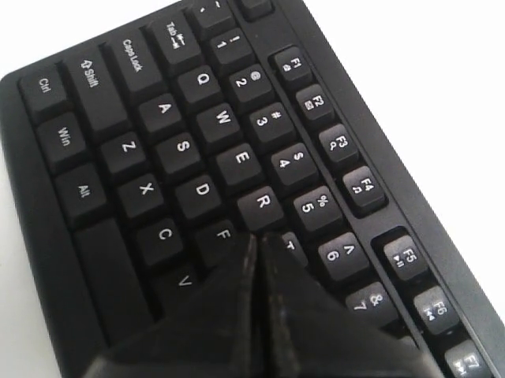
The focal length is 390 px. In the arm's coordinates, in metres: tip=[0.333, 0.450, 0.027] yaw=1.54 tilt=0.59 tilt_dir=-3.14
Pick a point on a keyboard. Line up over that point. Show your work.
Keyboard: pixel (193, 126)
Where the gripper would land: (256, 280)
Error right in the image: about -0.025 m
Error up in the image: about 0.058 m
Image right, in the arm's axes = (cos(yaw), sin(yaw)) = (cos(1.54), sin(1.54)) = (0.031, 1.000)
Image up, in the arm's axes = (-sin(yaw), cos(yaw)) = (-1.000, 0.031)
Move = error right * image right + error up * image up = -0.025 * (0.031, 1.000) + 0.058 * (-1.000, 0.031) = (-0.059, -0.023) m
Target = tip + move = (0.333, 0.450) + (-0.059, -0.023) = (0.274, 0.427) m
Length of the move = sqrt((-0.059)^2 + (-0.023)^2) = 0.063 m
Lined up to begin with (within 0.02 m)? 0.063 >= 0.02, so no
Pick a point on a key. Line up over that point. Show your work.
Key: pixel (113, 281)
Where the gripper would land: (256, 280)
Error right in the image: about -0.050 m
Error up in the image: about -0.001 m
Image right, in the arm's axes = (cos(yaw), sin(yaw)) = (cos(1.54), sin(1.54)) = (0.031, 1.000)
Image up, in the arm's axes = (-sin(yaw), cos(yaw)) = (-1.000, 0.031)
Move = error right * image right + error up * image up = -0.050 * (0.031, 1.000) + (-0.001) * (-1.000, 0.031) = (-0.001, -0.050) m
Target = tip + move = (0.333, 0.450) + (-0.001, -0.050) = (0.332, 0.400) m
Length of the move = sqrt((-0.001)^2 + (-0.050)^2) = 0.050 m
Lined up to begin with (within 0.02 m)? 0.050 >= 0.02, so no
